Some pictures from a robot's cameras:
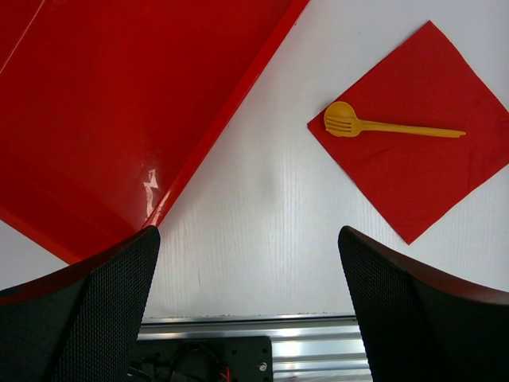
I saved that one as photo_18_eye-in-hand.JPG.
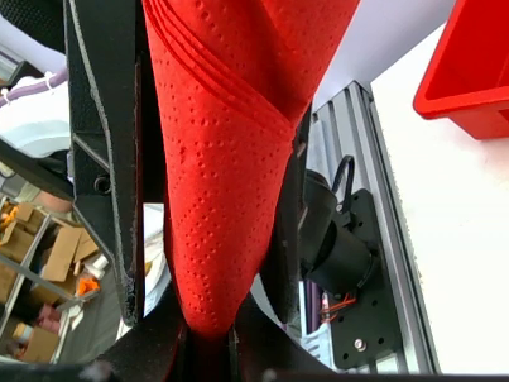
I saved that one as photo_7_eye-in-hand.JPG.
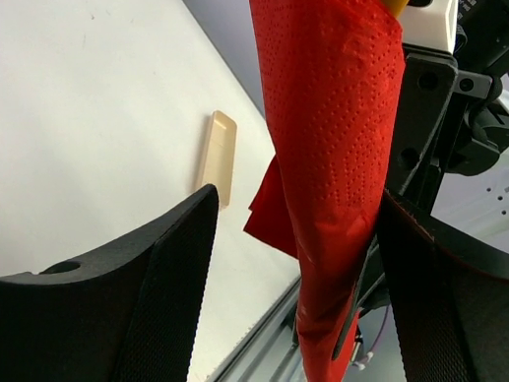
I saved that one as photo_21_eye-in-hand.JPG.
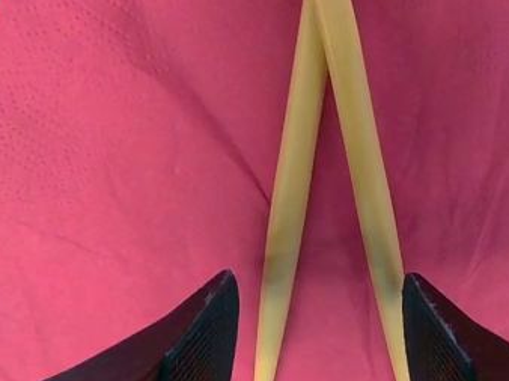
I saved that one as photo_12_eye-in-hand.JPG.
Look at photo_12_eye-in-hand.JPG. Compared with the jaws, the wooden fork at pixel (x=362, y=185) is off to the right.
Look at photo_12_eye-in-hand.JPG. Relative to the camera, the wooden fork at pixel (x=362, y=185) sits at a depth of 139 millimeters.
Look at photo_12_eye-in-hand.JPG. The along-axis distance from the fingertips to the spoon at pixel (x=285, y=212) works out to 12 millimeters.
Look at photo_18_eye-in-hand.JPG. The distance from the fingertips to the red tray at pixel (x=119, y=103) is 312 millimeters.
